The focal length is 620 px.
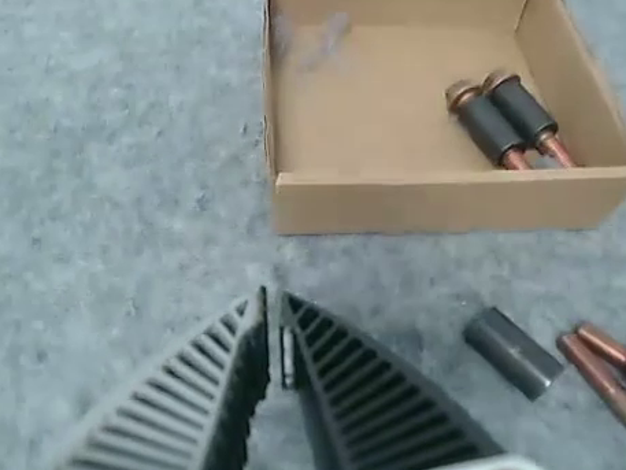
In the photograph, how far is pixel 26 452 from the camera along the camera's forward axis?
0.21 meters

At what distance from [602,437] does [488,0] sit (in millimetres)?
237

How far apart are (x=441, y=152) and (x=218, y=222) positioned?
116 millimetres

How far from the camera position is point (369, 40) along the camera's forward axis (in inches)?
13.70

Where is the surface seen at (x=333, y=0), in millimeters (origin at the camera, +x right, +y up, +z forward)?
(11, 131, 340)

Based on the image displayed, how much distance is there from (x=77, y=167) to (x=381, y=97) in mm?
154

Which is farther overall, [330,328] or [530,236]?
[530,236]

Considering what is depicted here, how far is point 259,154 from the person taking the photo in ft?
0.96

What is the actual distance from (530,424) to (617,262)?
88 millimetres

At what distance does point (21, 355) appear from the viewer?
233mm

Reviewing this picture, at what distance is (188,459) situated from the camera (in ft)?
0.28

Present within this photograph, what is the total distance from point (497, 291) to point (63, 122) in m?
0.21

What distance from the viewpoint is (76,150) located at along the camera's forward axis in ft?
0.95

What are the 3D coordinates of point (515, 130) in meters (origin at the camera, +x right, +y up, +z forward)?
(0.095, 0.049, 0.283)

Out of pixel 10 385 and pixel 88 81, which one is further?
pixel 88 81

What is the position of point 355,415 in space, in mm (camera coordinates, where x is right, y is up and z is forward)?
(7, -28, 95)

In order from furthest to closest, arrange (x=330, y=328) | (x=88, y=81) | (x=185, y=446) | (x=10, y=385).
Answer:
(x=88, y=81) → (x=10, y=385) → (x=330, y=328) → (x=185, y=446)

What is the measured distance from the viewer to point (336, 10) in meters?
0.34

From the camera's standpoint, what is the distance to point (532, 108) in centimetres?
28.2

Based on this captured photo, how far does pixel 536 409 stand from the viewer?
23.2 centimetres

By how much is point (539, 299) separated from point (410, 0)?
7.23 inches

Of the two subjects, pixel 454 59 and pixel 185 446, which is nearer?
pixel 185 446

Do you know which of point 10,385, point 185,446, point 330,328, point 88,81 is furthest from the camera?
point 88,81
